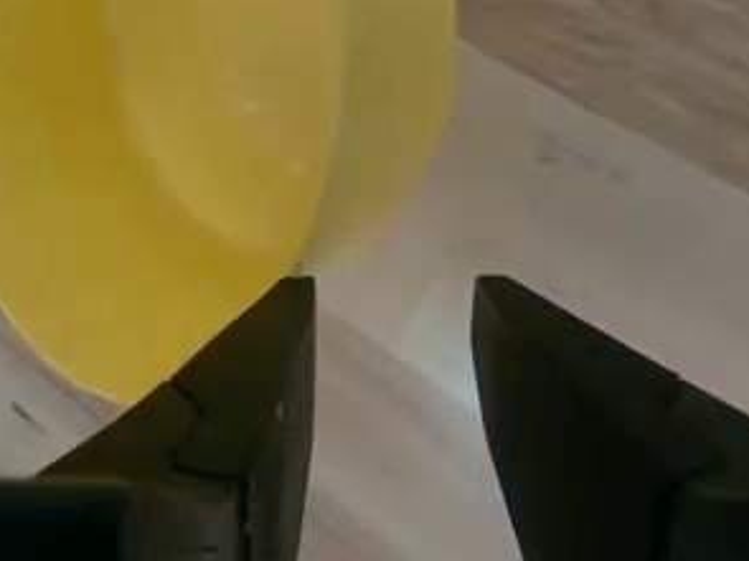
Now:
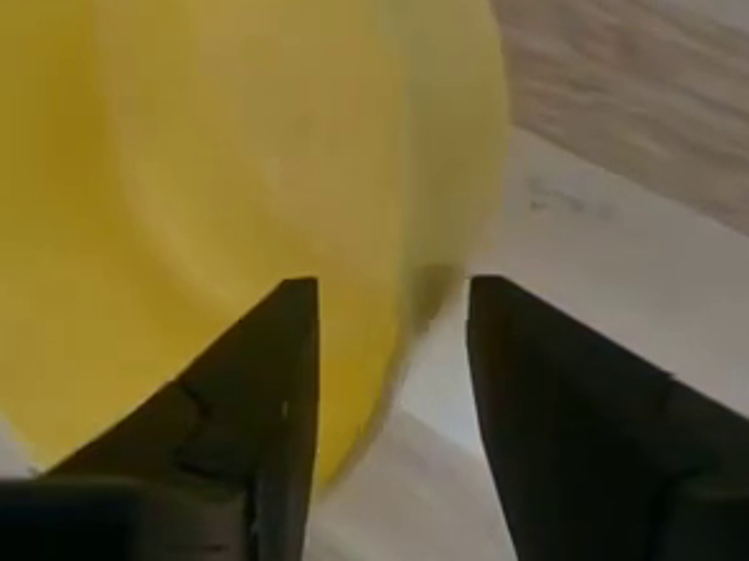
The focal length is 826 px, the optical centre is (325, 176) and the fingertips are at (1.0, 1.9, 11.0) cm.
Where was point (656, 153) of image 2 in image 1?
[673, 112]
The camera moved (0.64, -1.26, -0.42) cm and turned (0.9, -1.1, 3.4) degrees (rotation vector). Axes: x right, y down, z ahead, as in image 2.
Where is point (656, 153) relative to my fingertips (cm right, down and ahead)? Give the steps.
In image 1: (673, 112)
Lens distortion: small
With the camera's turn undone = (673, 112) rotated by (-0.9, 1.1, -3.4) degrees = (687, 103)
Shift in y = 103 − 153 = -50 px
Pixels from centre = 103 − 176 = -73 px
Depth = (focal length × move down − pixels from centre × move ahead) / shift = (826 × (-1.26) − (-73) × (-0.42)) / (-50) = (-1040.76 − 30.66) / (-50) = -1071.42 / (-50) = 21.4 cm
Right of the camera = (x − centre x) × depth / focal length = (656 − 325) × 21.4 / 826 = 8.6 cm
Down from the camera = (y − centre y) × depth / focal length = (153 − 176) × 21.4 / 826 = -0.6 cm
Offset = (right, down, depth) − fingertips = (8.6, -0.6, 21.4) − (1.0, 1.9, 11.0) = (7.6, -2.5, 10.4) cm
Between the fingers? no
